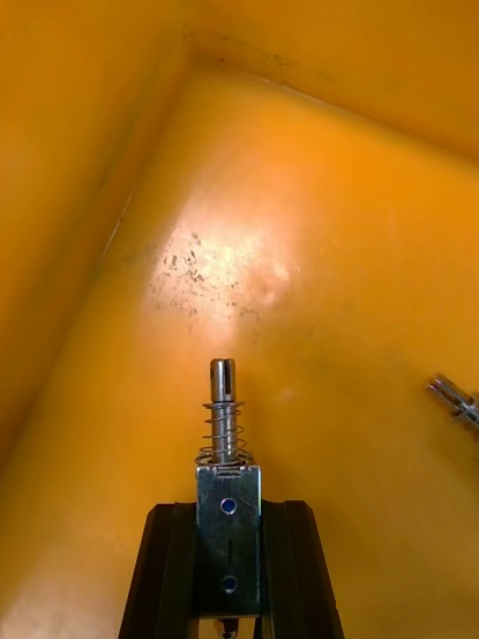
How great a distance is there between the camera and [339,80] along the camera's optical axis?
0.382 ft

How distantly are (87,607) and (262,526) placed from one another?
0.062 m

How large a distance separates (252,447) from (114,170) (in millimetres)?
82

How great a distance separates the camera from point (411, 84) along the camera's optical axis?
0.355 ft

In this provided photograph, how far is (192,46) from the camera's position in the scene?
0.123m

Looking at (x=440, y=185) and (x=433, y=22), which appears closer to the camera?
(x=433, y=22)

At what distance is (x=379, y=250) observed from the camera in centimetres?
12.5

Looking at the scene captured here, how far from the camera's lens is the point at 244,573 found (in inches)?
3.74

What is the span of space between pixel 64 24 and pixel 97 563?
127 millimetres

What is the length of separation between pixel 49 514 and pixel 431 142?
0.147m

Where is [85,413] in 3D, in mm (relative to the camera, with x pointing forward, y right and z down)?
(126, -43, 26)

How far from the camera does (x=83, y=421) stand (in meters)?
0.126

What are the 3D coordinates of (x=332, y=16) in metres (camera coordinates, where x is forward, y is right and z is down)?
(0.098, 0.021, -0.067)

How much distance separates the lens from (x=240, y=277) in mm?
126

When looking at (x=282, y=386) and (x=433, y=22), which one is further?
(x=282, y=386)

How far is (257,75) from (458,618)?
0.508ft

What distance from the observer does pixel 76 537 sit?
12.4 centimetres

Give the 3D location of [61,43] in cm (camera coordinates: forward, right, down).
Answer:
(8.0, -3.3, -5.1)

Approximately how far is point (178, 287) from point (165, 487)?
0.054 m

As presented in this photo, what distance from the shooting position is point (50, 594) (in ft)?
0.405
